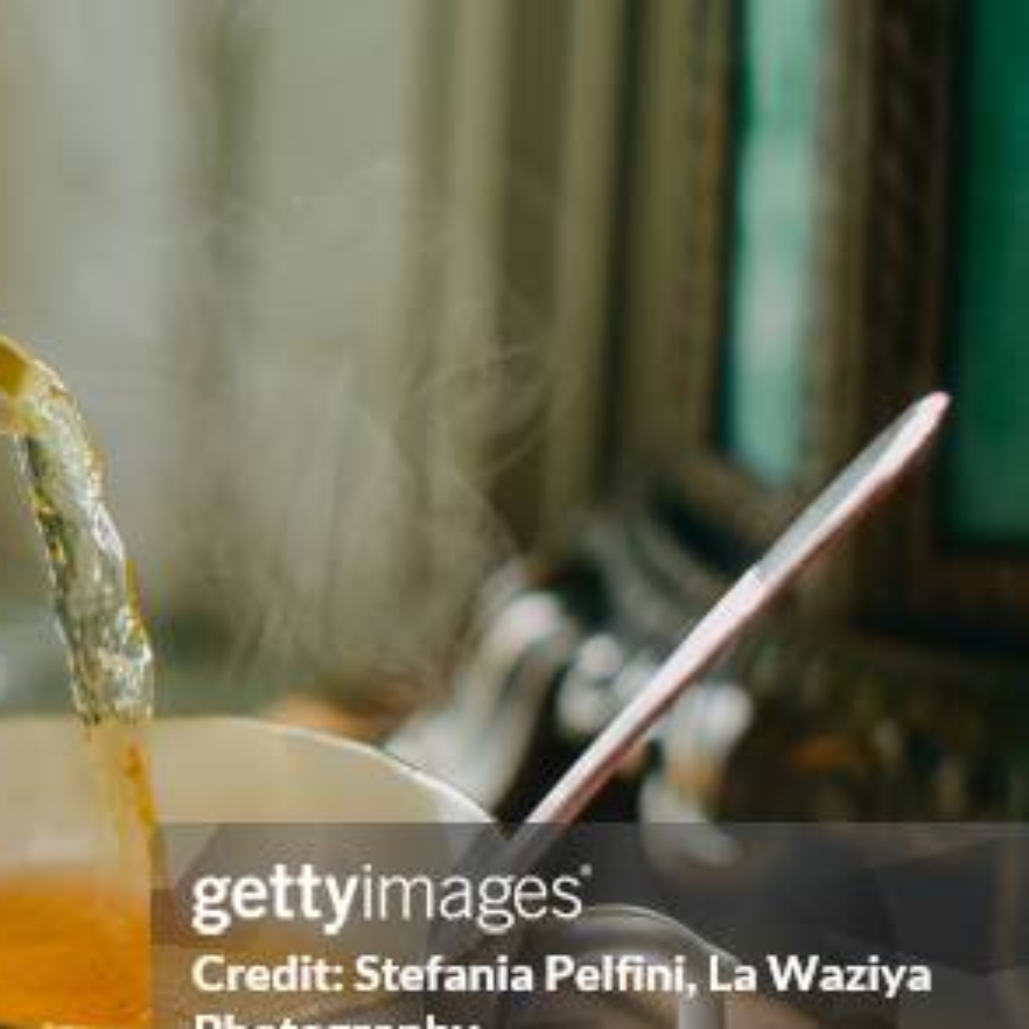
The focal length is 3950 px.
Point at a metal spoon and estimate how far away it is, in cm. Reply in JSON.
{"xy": [743, 607], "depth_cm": 45.8}
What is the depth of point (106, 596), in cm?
45.4
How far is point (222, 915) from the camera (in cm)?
50.1
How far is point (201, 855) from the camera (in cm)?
50.1
